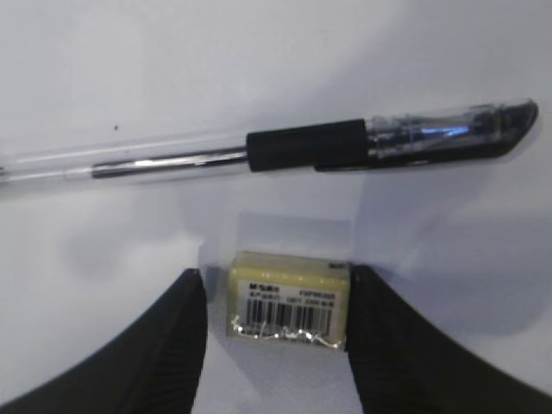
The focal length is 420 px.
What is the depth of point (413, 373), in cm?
7.0
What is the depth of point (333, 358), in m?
0.12
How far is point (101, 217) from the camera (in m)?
0.12
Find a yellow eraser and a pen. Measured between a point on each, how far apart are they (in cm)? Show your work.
Yellow eraser: pixel (289, 301), depth: about 10.7 cm
Pen: pixel (302, 148), depth: about 10.1 cm
Difference across the image: about 3.8 cm
Depth difference = 10.7 - 10.1 = 0.6 cm
Straight-line distance = sqrt(difference across the image^2 + depth difference^2) = sqrt(3.8^2 + 0.6^2) = 3.8 cm
